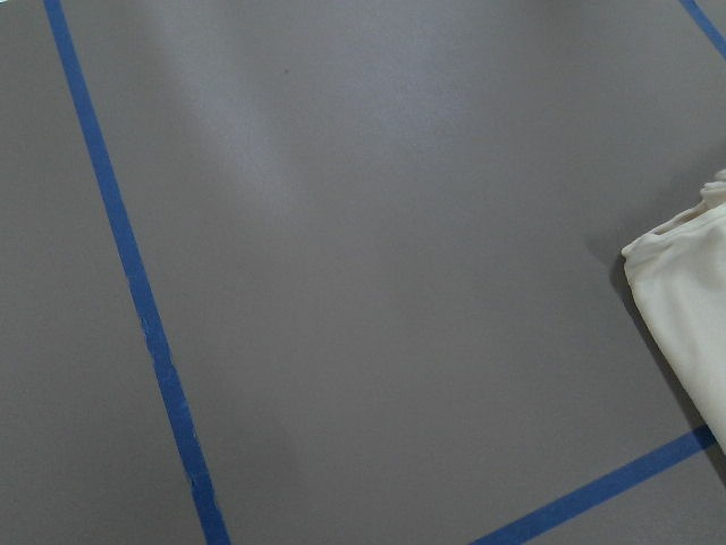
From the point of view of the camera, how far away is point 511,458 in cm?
25.6

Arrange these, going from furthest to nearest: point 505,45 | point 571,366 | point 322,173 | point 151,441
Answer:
point 505,45 > point 322,173 > point 571,366 > point 151,441

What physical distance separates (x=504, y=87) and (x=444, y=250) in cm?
11.9

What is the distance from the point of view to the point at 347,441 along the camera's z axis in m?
0.256

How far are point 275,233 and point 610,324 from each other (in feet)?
0.614

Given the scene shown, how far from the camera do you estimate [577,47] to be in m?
0.343

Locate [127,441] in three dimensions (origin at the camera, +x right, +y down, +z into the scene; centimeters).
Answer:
(-11.3, 7.9, 25.2)

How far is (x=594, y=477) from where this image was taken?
0.837ft

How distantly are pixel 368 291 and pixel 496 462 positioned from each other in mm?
106

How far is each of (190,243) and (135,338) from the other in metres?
0.057

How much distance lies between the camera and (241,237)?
11.35 inches

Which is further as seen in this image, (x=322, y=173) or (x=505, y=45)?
(x=505, y=45)

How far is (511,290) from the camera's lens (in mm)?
285

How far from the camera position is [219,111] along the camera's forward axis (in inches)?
12.37

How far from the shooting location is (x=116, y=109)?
31.2cm

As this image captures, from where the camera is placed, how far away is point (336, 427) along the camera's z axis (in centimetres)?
25.8

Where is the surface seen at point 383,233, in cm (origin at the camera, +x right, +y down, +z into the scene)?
(1.1, -2.3, 29.3)

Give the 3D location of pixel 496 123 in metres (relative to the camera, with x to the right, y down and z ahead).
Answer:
(0.081, -0.092, 0.320)

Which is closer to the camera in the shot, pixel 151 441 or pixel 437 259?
pixel 151 441

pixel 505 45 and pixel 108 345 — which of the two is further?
pixel 505 45

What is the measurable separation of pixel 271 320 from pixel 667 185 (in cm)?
24.3

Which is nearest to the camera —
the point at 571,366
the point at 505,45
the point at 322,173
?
the point at 571,366

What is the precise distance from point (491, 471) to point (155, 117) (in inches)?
10.59
